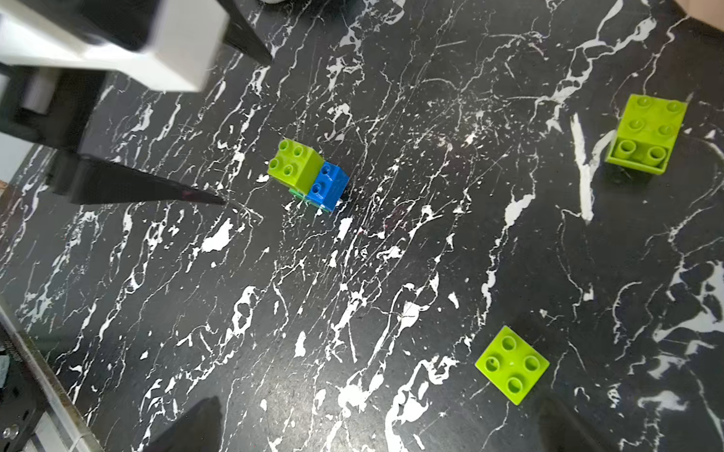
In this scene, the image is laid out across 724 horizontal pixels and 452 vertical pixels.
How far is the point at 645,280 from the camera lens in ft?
0.642

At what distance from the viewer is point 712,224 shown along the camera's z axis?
190 millimetres

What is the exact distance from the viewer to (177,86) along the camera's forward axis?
0.354 feet

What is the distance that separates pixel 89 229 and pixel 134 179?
371 mm

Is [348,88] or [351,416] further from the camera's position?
[348,88]

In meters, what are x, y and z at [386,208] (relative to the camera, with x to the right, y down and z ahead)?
(0.022, -0.014, 0.283)

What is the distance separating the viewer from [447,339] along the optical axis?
0.233 m

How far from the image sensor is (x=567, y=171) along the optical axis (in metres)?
0.232

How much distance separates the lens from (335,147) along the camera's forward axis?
1.064ft

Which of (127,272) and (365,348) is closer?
(365,348)

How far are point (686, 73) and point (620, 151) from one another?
0.086 metres

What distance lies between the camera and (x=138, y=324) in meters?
0.363

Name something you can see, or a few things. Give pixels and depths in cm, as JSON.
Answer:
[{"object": "loose brick", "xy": [513, 365], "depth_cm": 19.5}]

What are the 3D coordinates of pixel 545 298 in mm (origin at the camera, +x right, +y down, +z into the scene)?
(126, 47, 216)

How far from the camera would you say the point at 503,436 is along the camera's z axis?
0.203m

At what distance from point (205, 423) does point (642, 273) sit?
0.813 ft

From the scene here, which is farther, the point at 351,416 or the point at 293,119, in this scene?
the point at 293,119

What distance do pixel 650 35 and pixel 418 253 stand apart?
23.5cm
